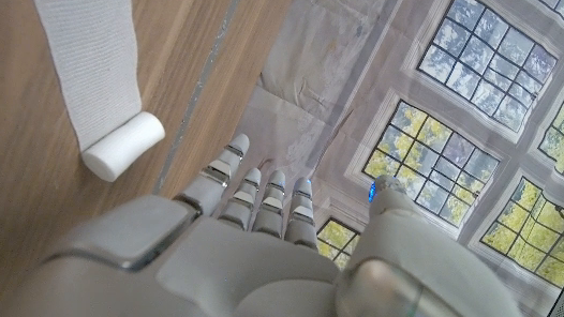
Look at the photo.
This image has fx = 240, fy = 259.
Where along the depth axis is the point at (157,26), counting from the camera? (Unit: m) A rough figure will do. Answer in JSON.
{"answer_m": 0.18}
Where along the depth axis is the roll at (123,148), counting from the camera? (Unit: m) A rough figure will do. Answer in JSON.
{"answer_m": 0.17}
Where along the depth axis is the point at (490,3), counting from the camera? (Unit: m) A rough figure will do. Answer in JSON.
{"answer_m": 0.52}
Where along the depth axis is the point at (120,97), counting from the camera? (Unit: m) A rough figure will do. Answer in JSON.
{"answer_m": 0.17}
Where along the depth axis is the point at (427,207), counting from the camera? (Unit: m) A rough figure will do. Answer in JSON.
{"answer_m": 0.54}
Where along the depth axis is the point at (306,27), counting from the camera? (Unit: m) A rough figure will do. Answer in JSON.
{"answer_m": 0.54}
